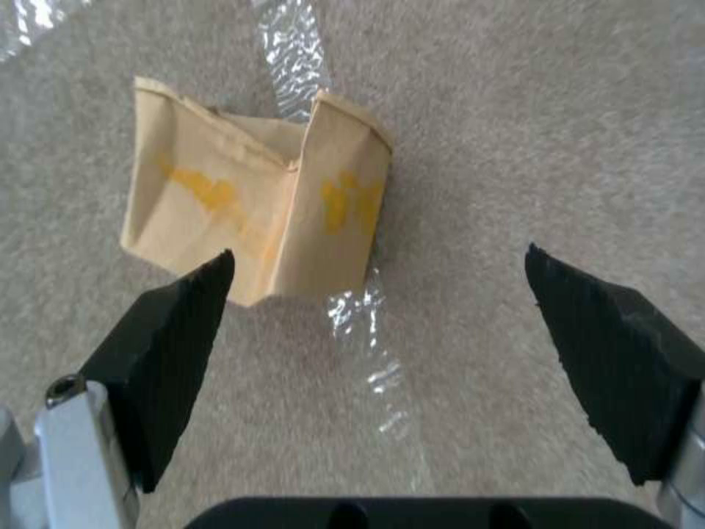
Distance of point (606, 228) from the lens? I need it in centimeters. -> 22.8
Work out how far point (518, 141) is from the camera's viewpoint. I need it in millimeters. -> 236
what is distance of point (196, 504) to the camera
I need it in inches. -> 10.4
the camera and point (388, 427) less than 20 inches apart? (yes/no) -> yes
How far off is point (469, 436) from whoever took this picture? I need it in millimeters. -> 237
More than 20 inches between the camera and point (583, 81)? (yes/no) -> no
